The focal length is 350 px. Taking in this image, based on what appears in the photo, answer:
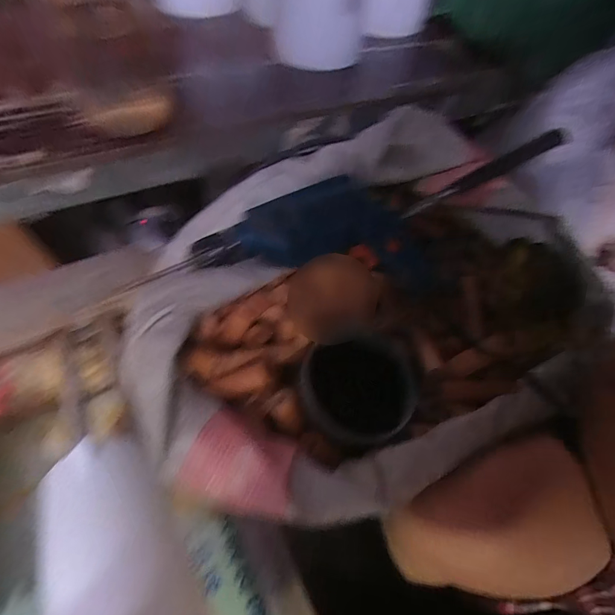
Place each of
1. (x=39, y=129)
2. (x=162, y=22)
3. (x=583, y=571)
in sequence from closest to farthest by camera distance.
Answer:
(x=583, y=571)
(x=39, y=129)
(x=162, y=22)

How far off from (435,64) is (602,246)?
0.47 meters

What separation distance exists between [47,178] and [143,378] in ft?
0.81

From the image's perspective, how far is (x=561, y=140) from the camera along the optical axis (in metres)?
0.46

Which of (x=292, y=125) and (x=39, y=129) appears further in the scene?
(x=292, y=125)

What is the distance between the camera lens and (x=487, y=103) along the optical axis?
640 mm

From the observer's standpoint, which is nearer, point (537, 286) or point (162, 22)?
point (537, 286)

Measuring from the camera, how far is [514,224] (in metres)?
0.44

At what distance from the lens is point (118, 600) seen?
0.28 m

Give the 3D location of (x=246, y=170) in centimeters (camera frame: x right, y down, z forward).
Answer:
(-8.2, -18.6, 47.6)

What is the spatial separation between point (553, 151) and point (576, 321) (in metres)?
0.23

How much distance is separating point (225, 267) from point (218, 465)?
20.7 cm

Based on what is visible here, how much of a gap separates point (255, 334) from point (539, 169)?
1.382 feet

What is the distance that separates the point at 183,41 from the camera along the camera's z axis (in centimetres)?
57.2

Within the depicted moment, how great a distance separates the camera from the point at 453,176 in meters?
0.47

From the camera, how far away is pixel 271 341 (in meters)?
0.38

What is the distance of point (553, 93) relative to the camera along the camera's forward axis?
494mm

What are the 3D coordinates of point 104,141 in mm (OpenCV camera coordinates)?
(-215, -176, 372)

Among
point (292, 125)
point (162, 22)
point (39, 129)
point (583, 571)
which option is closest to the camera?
point (583, 571)

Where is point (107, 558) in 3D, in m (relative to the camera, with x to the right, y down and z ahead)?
(-0.170, 0.212, 0.298)

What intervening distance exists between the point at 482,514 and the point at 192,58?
741 millimetres

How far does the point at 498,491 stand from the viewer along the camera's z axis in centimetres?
28.5
